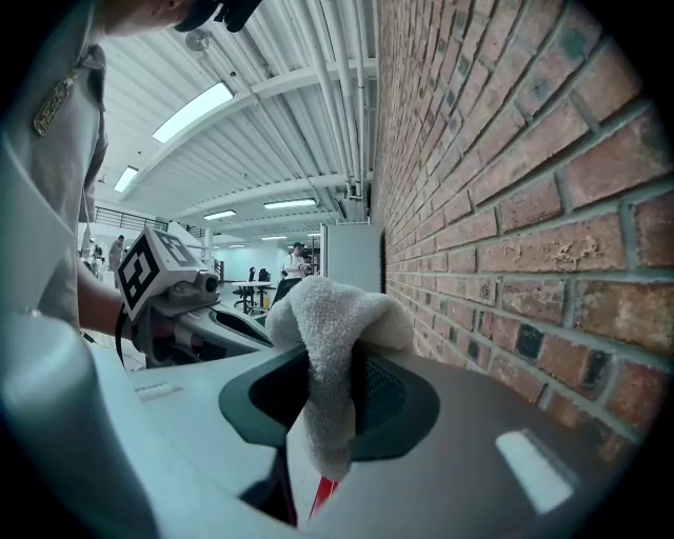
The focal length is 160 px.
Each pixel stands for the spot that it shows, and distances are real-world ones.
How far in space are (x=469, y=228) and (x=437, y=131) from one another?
291 mm

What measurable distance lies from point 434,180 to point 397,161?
20.63 inches

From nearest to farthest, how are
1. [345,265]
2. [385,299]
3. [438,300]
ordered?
[385,299], [438,300], [345,265]

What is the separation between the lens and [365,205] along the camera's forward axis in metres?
3.460

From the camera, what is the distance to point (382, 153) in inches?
48.82

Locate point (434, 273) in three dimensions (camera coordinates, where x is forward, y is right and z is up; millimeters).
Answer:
(438, 306, -28)

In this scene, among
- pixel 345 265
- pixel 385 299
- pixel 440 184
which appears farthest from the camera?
pixel 345 265

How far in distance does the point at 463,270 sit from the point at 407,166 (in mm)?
574

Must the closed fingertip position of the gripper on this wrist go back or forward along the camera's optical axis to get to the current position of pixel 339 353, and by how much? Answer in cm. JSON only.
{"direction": "back", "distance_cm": 2.6}

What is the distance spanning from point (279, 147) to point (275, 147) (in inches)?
2.54

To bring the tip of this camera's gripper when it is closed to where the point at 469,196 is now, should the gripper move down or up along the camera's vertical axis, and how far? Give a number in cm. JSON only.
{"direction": "up", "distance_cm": 18.9}

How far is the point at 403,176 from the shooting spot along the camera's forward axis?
2.282ft

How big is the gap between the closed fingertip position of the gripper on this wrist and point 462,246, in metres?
0.352

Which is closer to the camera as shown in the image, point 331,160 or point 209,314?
point 209,314

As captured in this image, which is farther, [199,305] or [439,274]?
[439,274]

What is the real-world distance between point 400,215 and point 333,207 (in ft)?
10.728

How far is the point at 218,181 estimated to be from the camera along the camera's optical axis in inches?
103.91

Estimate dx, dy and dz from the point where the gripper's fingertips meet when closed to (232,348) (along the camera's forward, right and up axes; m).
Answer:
(0.004, -0.078, -0.018)

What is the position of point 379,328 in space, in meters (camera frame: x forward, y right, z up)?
(0.092, 0.028, -0.040)

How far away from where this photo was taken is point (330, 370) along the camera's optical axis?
80mm

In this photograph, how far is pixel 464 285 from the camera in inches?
11.10

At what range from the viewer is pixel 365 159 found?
6.740 ft

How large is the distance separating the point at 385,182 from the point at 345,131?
84.2cm

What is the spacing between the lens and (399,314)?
96 mm

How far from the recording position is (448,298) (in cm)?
35.3

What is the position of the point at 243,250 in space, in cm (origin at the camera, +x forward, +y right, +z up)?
(410.7, -252.2, 39.4)

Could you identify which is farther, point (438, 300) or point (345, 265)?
point (345, 265)
